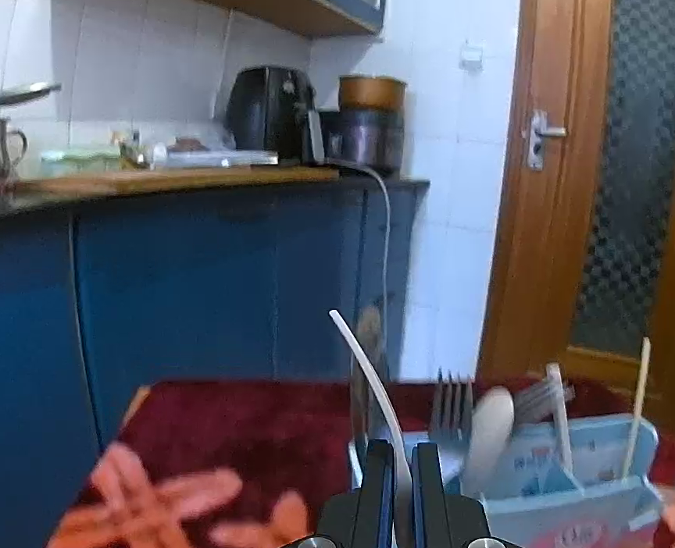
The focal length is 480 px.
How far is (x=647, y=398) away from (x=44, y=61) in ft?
6.51

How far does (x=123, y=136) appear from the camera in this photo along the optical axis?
3.714 ft

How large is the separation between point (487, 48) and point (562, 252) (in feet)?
2.39

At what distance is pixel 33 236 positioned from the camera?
537 mm

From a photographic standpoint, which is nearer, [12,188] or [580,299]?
[12,188]

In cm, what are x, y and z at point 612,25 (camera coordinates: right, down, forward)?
(80.2, -80.4, 117.2)

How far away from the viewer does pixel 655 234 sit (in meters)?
1.24

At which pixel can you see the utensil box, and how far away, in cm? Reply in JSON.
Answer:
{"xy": [582, 498], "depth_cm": 19.0}

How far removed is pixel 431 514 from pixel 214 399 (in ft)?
1.40

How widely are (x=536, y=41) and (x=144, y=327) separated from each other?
52.06 inches

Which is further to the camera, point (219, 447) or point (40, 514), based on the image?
point (40, 514)

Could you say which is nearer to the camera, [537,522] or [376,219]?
[537,522]

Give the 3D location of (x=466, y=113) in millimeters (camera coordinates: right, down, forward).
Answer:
(416, -548, 1521)

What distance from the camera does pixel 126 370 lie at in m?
0.71

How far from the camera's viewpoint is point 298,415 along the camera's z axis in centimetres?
45.5

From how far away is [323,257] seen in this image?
1191 mm

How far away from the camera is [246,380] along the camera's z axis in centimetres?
51.9

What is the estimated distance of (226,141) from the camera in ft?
4.14

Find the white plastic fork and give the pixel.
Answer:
(375, 373)
